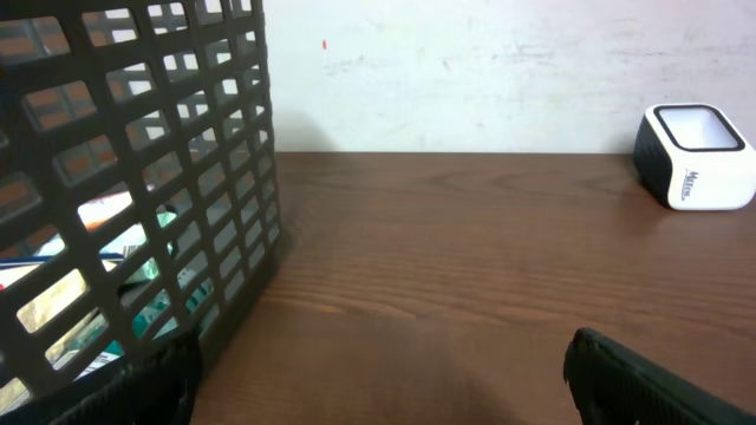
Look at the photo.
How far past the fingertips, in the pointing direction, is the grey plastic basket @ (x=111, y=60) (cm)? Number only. 10.3
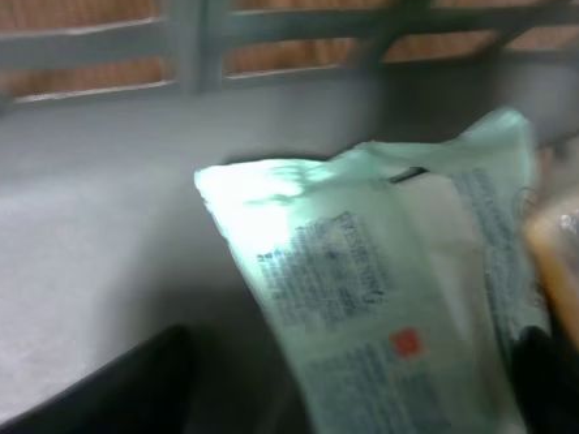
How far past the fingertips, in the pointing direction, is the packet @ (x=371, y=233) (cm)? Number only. 0.7
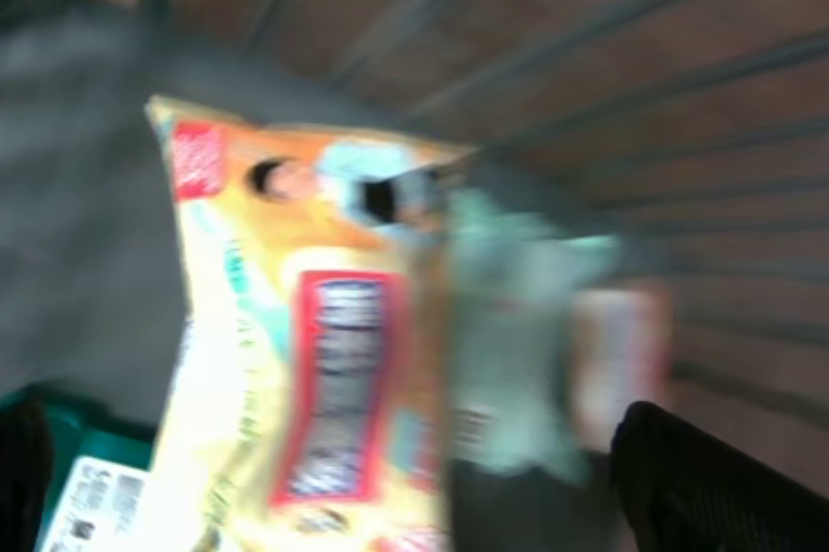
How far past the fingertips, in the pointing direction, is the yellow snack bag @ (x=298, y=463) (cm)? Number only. 8.0
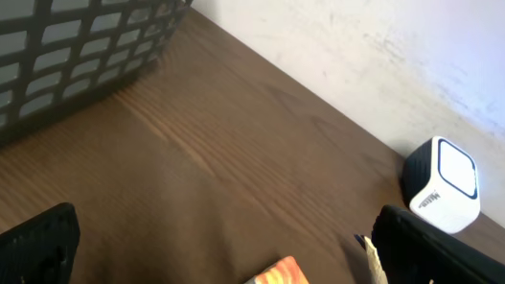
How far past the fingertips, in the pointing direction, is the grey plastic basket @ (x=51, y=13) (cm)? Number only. 9.9
